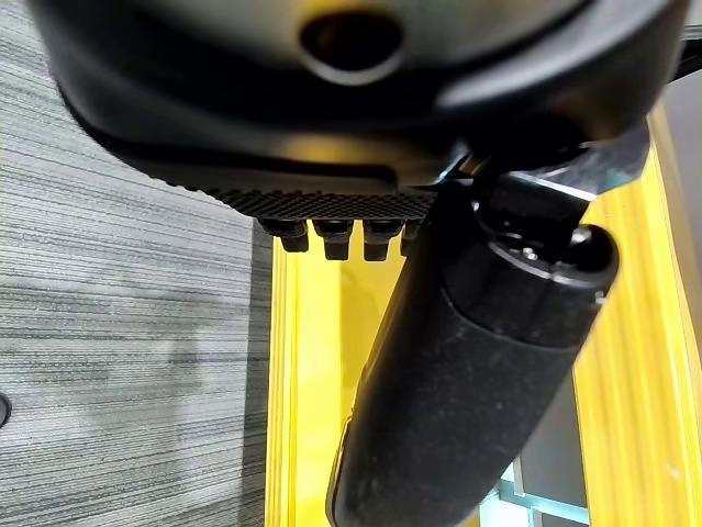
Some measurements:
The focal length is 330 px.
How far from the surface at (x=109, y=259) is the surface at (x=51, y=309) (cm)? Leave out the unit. 10
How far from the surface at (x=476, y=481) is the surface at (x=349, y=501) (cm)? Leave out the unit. 4
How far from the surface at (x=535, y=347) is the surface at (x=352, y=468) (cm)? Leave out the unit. 7
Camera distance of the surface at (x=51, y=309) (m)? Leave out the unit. 0.48
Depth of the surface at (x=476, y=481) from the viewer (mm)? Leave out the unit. 89
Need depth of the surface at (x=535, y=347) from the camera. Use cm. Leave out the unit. 7
